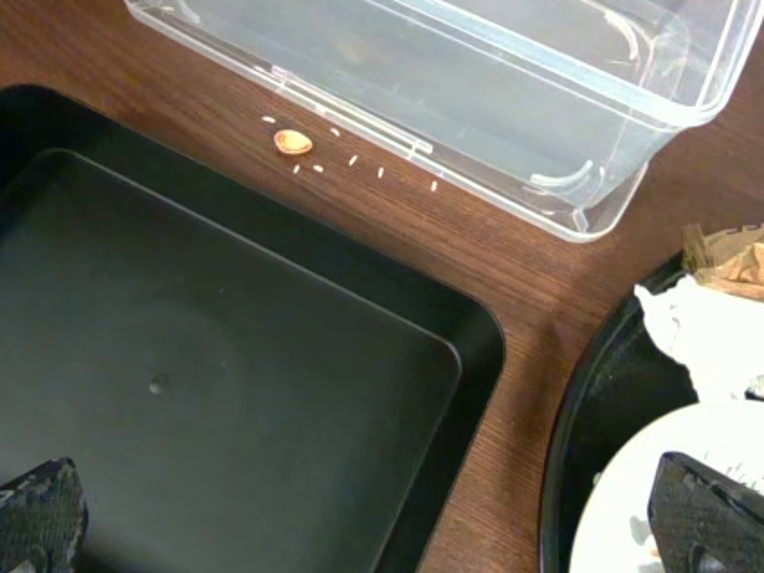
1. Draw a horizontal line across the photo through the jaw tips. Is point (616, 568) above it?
no
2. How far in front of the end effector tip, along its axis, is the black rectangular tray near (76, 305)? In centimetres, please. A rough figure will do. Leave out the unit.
18
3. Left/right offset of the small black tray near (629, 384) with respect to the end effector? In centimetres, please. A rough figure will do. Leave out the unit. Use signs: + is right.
+13
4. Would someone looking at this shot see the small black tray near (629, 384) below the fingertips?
no
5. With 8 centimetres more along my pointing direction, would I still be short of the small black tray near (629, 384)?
yes
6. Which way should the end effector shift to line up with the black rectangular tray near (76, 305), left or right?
left
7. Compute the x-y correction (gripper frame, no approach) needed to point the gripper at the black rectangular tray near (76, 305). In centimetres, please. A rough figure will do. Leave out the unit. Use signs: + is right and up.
-14, -6
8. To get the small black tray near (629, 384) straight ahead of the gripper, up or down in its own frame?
down
